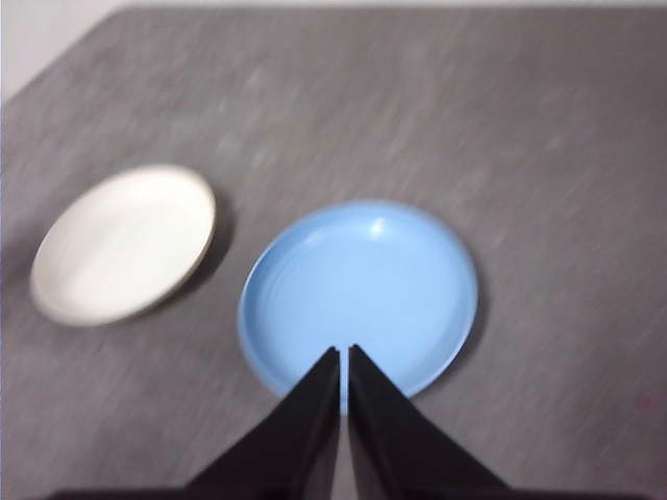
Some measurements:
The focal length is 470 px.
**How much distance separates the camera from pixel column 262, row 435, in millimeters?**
80mm or so.

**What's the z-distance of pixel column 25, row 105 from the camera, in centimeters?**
Maybe 74.7cm.

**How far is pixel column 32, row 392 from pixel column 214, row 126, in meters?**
Around 0.361m, point to point.

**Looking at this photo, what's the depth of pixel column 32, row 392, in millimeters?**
Around 434mm.

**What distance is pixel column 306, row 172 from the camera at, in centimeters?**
52.6cm or so.

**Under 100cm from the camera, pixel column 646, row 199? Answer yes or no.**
Yes

